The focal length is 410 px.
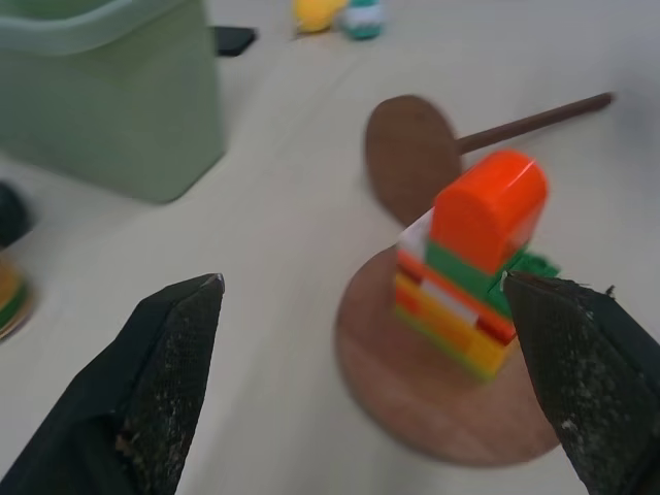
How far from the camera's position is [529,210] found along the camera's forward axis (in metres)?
0.159

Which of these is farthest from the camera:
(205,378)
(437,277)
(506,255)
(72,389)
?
(437,277)

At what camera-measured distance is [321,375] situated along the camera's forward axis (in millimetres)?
231

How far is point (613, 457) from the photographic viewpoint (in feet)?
0.210

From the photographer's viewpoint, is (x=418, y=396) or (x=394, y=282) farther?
(x=394, y=282)

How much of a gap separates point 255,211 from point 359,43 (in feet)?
0.972

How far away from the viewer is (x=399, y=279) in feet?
0.705

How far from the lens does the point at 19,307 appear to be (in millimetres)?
273

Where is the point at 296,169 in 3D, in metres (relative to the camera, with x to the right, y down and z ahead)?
(-0.029, -0.069, 0.355)

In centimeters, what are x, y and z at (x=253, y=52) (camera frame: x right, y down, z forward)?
(-9.7, -24.8, 50.9)

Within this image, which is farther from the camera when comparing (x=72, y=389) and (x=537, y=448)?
(x=537, y=448)

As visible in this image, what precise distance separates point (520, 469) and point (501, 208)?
13.2 cm

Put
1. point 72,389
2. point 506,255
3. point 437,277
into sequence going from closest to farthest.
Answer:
point 72,389, point 506,255, point 437,277

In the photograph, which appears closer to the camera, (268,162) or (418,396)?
(418,396)

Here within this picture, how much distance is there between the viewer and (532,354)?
0.291 ft

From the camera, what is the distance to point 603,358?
6.6cm

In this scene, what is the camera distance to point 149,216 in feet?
1.105

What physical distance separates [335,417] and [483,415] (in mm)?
75

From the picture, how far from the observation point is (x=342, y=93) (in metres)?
0.428

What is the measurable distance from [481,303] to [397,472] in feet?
0.306

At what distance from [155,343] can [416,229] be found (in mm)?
148

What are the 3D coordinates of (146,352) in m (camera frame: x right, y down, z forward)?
(-0.029, 0.016, 0.064)
